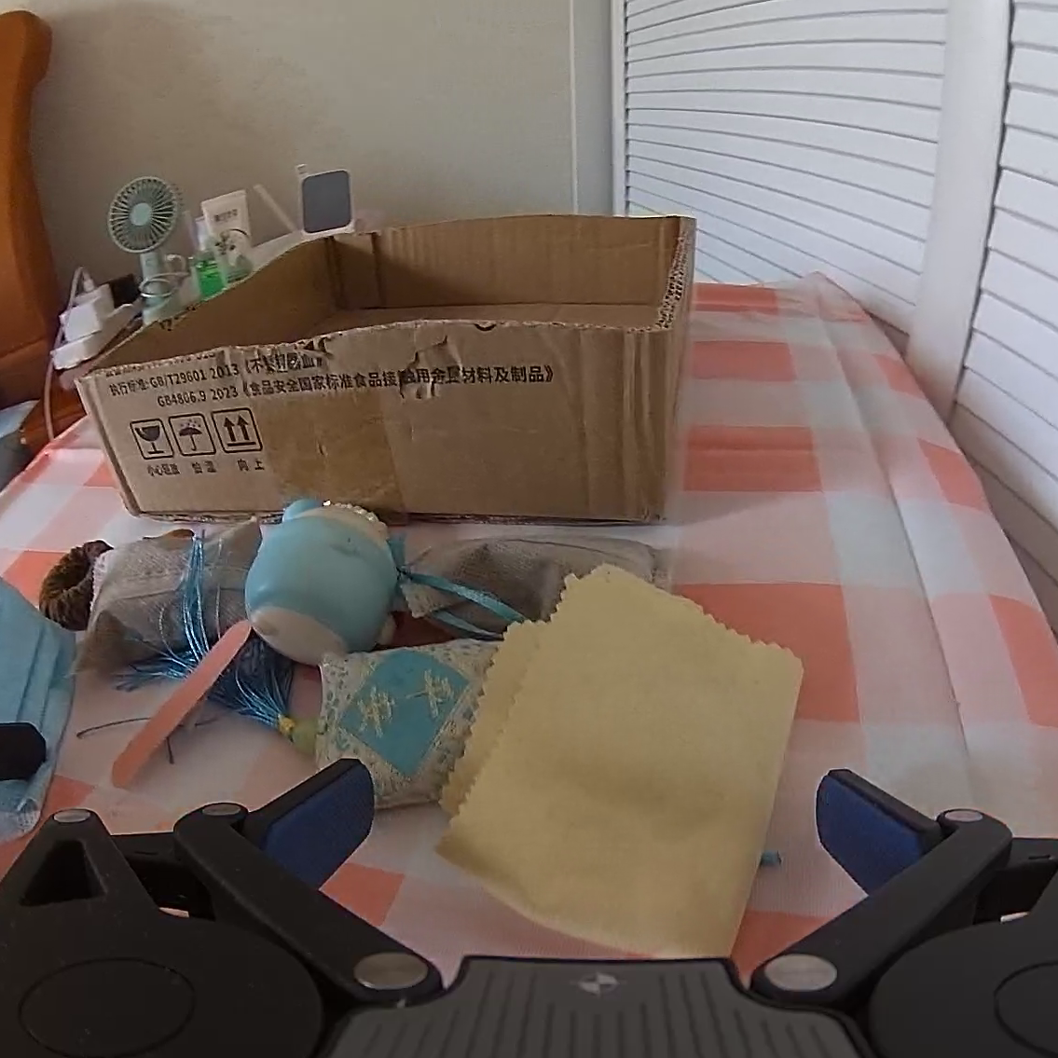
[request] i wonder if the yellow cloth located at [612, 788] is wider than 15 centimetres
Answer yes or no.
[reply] no
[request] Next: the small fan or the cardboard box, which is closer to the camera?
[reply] cardboard box
